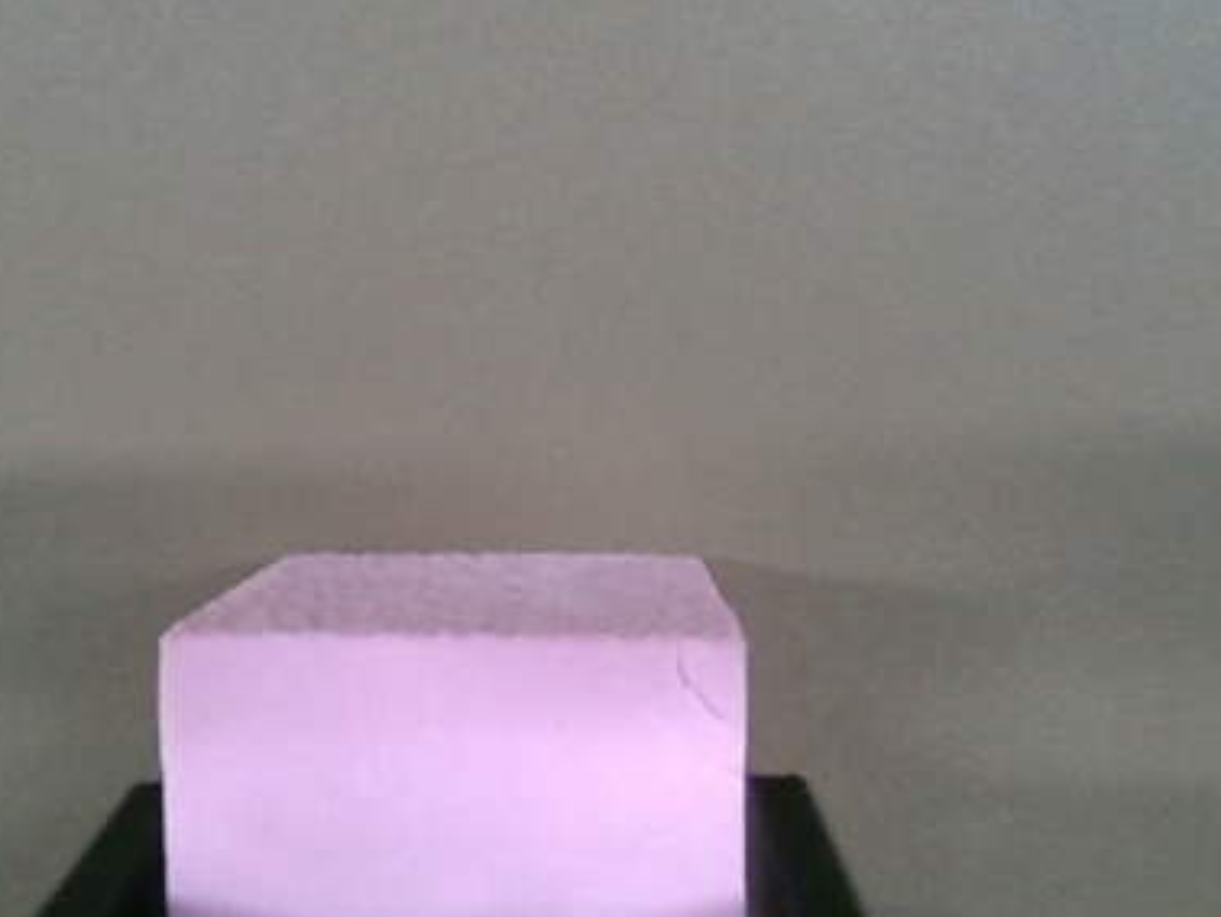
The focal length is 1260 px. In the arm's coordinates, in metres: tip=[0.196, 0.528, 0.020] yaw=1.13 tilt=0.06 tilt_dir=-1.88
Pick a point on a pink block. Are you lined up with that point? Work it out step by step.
Pink block: at (458, 769)
Spot straight below the gripper: (472, 817)
Offset right in the image ≈ 0.003 m
Offset up in the image ≈ 0.024 m
Image right, in the arm's axes = (cos(yaw), sin(yaw)) = (cos(1.13), sin(1.13)) = (0.427, 0.904)
Image up, in the arm's axes = (-sin(yaw), cos(yaw)) = (-0.904, 0.427)
Move = offset right · image right + offset up · image up = 0.003 · (0.427, 0.904) + 0.024 · (-0.904, 0.427) = (-0.020, 0.013) m
Target = tip + move = (0.196, 0.528) + (-0.020, 0.013) = (0.176, 0.541) m
Length of the move = √((-0.020)² + 0.013²) = 0.024 m
Lined up (within 0.02 m)? 0.024 ≥ 0.02, so no
